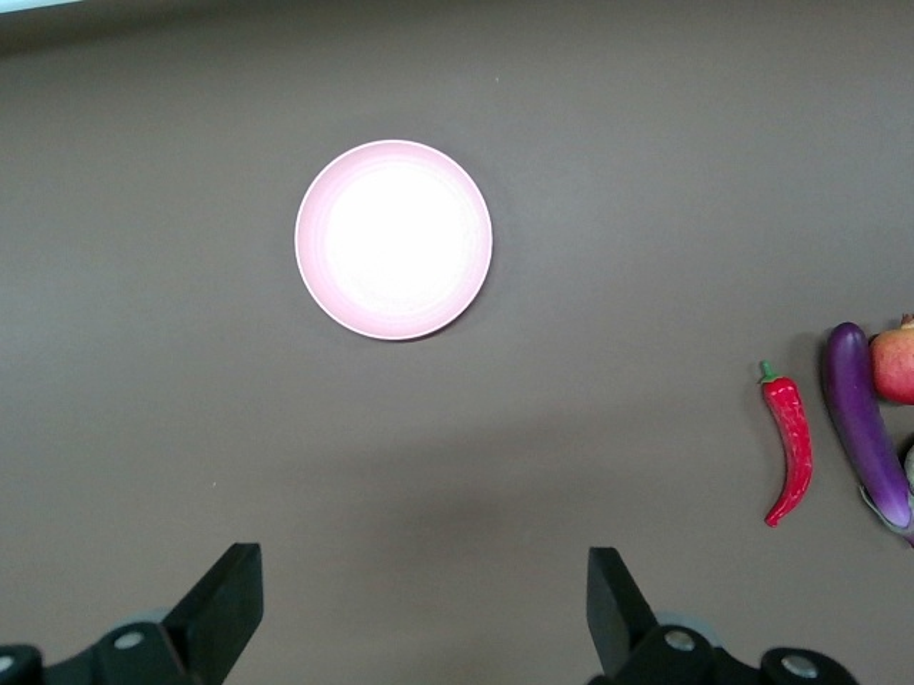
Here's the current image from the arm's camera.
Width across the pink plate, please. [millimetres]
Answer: ~197 millimetres
